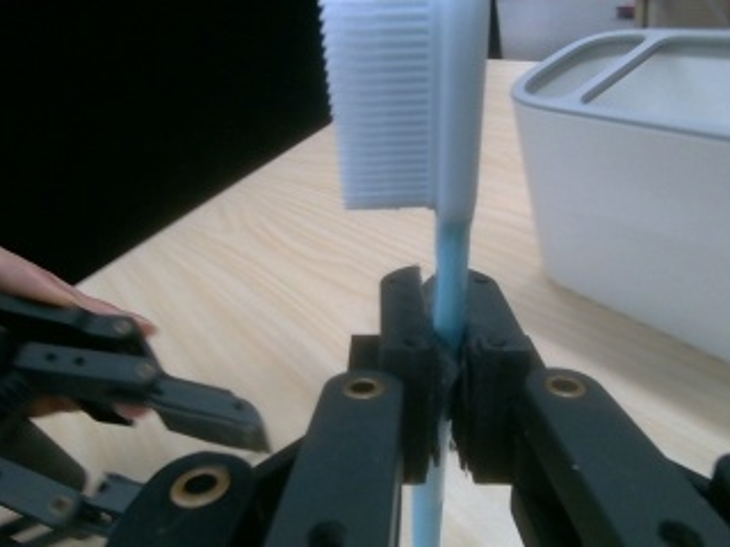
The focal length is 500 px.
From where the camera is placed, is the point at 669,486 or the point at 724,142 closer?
the point at 669,486

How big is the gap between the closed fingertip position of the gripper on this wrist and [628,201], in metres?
0.128

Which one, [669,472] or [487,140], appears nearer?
[669,472]

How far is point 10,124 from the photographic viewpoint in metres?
0.542

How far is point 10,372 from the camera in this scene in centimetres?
17.7

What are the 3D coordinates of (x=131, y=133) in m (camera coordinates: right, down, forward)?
(-0.295, -0.178, 0.639)

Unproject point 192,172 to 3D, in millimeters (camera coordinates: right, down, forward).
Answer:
(-245, -145, 718)

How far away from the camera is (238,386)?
297 mm

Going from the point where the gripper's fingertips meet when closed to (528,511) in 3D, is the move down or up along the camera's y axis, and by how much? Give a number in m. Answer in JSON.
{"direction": "down", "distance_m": 0.027}

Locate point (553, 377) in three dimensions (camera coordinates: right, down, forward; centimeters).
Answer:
(2.7, 1.5, 7.0)

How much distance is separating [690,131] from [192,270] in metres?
0.363

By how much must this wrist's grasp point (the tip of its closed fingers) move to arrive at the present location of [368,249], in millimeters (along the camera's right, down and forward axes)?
(-11, -24, 247)

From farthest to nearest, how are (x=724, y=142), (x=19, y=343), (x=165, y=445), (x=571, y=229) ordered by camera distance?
(x=165, y=445) → (x=571, y=229) → (x=19, y=343) → (x=724, y=142)

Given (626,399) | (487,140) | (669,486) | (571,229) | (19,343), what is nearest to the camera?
(669,486)

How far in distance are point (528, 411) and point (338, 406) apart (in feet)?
0.085

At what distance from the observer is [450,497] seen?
20.5cm

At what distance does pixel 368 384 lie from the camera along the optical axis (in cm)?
7.1

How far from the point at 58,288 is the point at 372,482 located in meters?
0.183

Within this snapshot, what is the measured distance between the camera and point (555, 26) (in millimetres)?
2145

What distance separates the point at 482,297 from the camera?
91 mm

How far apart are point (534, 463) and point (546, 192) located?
188mm

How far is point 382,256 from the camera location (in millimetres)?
347

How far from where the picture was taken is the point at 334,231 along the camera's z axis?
39.1cm

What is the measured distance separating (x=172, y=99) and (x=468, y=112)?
0.696 m

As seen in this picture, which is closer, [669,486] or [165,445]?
[669,486]

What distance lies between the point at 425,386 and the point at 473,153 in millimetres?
35

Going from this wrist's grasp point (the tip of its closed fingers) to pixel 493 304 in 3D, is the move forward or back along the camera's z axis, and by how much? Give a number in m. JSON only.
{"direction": "back", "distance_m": 0.024}
